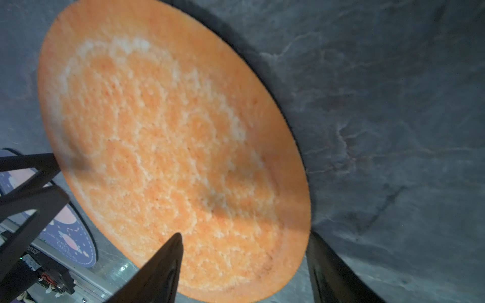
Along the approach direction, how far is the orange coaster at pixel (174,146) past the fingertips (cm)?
2.4 cm
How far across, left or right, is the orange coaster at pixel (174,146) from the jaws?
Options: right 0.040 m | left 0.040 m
left 0.040 m
